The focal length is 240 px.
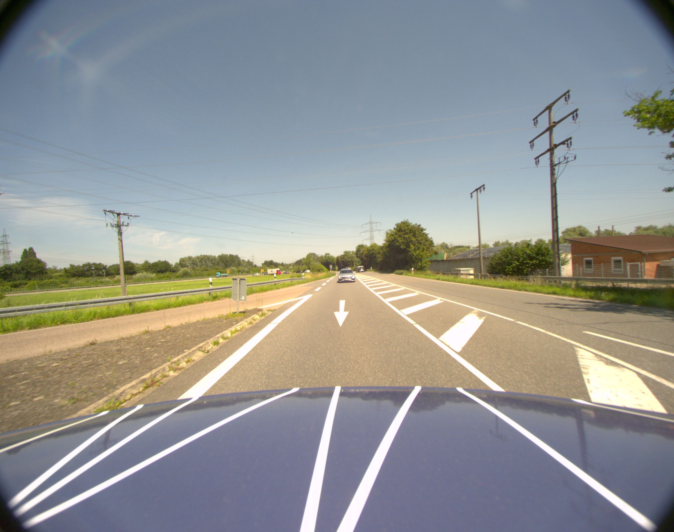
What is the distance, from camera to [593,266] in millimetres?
27802

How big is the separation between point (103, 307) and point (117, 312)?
51 centimetres

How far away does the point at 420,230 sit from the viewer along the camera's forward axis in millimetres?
37935

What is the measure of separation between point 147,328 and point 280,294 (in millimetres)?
9732

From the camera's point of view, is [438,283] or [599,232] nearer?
[438,283]

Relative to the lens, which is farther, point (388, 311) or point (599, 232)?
point (599, 232)

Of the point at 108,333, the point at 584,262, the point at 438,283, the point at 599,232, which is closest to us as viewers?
the point at 108,333

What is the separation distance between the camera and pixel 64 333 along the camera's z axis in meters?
7.67

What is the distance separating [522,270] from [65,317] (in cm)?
3216

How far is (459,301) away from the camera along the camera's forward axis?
404 inches

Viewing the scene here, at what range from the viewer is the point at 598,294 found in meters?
9.68

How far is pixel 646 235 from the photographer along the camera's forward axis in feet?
98.5

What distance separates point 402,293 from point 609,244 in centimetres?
2937

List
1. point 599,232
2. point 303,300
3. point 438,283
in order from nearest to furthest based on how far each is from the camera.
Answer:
point 303,300 < point 438,283 < point 599,232

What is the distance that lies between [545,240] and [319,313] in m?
25.2

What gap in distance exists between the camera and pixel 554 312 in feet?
24.2

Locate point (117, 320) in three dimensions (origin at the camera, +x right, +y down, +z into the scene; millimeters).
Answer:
(-9055, 2108, 9698)

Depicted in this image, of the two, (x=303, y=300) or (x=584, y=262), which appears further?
(x=584, y=262)

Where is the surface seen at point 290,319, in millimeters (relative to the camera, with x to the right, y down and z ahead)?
(-1582, 1689, 7832)

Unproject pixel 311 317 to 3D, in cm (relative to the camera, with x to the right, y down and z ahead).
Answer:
(-91, 166, 812)

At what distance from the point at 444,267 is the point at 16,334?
59.0 metres

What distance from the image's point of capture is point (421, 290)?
608 inches

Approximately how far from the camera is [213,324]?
23.0 ft
